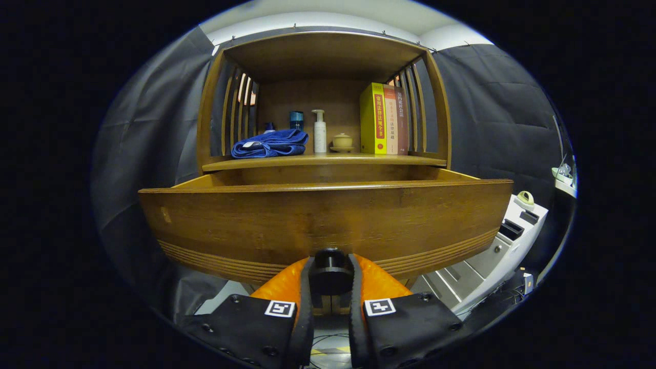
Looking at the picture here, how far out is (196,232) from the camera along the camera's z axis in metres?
0.134

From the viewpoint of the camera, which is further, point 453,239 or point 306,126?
point 306,126

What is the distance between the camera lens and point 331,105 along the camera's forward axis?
1.948 ft

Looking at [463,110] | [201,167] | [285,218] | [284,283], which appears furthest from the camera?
[463,110]

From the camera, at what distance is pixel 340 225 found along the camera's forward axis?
0.137 m

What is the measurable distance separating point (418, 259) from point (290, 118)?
64.9 centimetres

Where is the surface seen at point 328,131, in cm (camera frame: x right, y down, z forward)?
(-1.9, -27.1, 63.3)

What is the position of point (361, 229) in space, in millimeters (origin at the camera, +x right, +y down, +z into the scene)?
(24, 38, 141)

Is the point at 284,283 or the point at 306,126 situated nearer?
the point at 284,283

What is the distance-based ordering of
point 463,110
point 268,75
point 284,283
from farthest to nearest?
point 463,110
point 268,75
point 284,283

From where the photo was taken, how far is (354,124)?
62.9cm

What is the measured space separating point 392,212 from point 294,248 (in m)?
0.094

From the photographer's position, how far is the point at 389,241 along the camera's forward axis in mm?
147

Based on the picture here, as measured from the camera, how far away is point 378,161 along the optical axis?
0.331 metres

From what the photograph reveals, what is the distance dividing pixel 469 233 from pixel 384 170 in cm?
27.6

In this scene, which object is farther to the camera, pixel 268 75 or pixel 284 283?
pixel 268 75

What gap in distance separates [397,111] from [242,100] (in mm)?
566

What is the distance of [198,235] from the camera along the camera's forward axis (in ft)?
0.442

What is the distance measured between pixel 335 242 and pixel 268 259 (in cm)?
6.9

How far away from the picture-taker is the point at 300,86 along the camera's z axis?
55.8cm

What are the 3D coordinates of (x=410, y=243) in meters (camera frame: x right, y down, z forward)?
(0.079, 0.061, 0.151)

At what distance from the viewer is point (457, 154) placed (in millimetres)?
1064

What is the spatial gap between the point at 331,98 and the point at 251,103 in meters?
0.340
